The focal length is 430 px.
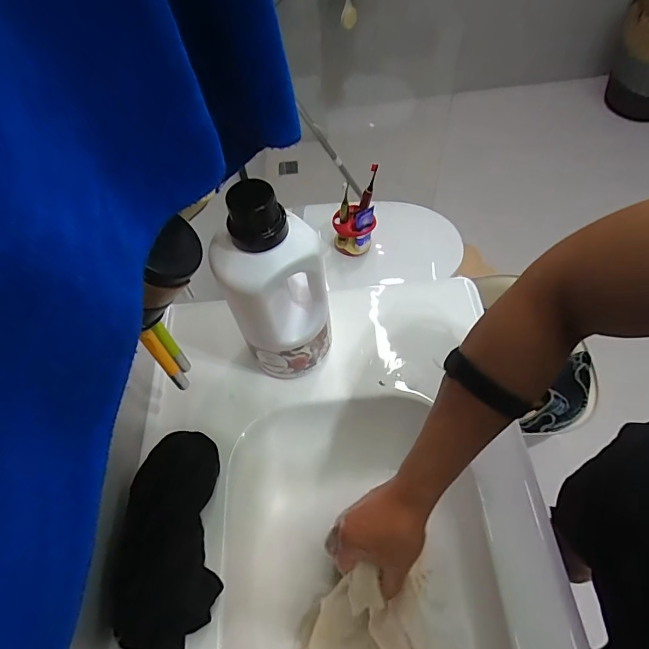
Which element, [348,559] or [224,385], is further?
[224,385]

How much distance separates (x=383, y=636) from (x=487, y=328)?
0.339 m

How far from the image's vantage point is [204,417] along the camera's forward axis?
0.585 meters

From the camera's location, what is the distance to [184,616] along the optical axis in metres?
0.456

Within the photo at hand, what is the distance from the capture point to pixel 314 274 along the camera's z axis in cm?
47.0

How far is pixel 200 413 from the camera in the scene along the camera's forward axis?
1.920ft

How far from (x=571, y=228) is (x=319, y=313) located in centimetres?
237.3

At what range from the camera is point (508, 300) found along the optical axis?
39.7cm

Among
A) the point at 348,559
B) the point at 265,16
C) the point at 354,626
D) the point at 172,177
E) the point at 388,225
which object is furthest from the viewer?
the point at 388,225

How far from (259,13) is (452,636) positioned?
0.667 metres

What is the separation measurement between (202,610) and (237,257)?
379 mm

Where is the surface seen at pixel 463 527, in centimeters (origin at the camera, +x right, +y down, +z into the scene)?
(18.1, 26.5, 55.9)

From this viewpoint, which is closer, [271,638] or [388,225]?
[271,638]

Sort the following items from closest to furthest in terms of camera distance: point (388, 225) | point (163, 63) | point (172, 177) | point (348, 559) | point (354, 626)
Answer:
point (163, 63) → point (172, 177) → point (348, 559) → point (354, 626) → point (388, 225)

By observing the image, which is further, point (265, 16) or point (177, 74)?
point (265, 16)

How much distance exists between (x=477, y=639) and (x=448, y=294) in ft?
1.501

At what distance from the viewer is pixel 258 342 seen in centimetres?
54.1

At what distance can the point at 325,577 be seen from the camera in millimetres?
575

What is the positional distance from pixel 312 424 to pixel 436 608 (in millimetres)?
271

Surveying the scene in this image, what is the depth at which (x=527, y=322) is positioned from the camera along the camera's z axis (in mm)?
391

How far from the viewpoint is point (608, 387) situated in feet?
3.005

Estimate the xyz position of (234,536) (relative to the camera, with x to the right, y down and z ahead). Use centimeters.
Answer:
(-11.7, 27.8, 56.3)

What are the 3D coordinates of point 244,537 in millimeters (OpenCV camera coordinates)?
(-106, 281, 566)
